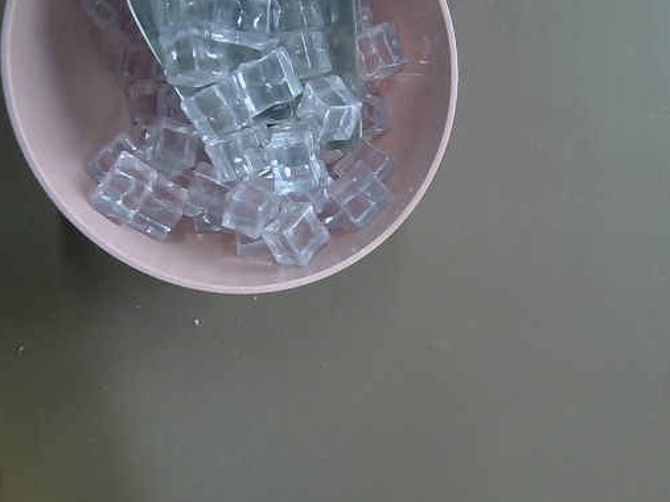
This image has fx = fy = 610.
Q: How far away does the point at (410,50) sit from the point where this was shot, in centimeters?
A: Roughly 31.9 centimeters.
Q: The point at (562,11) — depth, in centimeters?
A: Approximately 39.8 centimeters.
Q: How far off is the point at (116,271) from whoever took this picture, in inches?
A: Somewhere near 14.1 inches.
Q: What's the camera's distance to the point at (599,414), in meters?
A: Somewhere near 0.432 meters.
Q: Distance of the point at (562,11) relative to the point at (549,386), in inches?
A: The distance is about 9.9 inches.
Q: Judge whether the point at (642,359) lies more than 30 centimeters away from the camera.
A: yes
